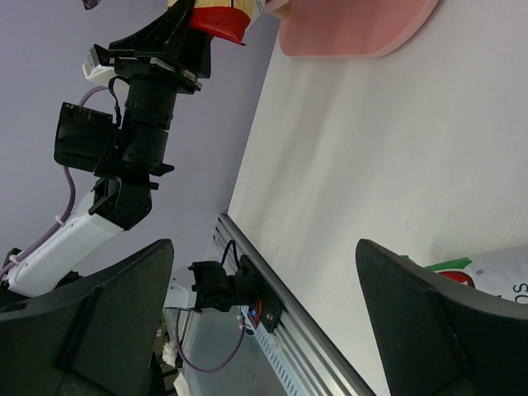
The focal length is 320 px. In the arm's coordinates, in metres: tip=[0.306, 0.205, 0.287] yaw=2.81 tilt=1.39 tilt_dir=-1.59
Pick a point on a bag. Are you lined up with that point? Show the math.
Bag: pixel (226, 20)
Spot straight below the gripper: (489, 270)
Error right in the picture ~ -0.122 m
Error up in the picture ~ 0.270 m
Picture right, in the arm's axes = (cos(yaw), sin(yaw)) = (cos(2.81), sin(2.81)) = (-0.946, 0.326)
Picture up, in the arm's axes = (-sin(yaw), cos(yaw)) = (-0.326, -0.946)
Move = error right * picture right + error up * picture up = -0.122 * (-0.946, 0.326) + 0.270 * (-0.326, -0.946) = (0.027, -0.295) m
Goal = tip + move = (0.306, 0.205) + (0.027, -0.295) = (0.333, -0.090) m
Length of the move = sqrt(0.027**2 + (-0.295)**2) = 0.296 m
Lined up (within 0.02 m)? 0.296 >= 0.02, so no
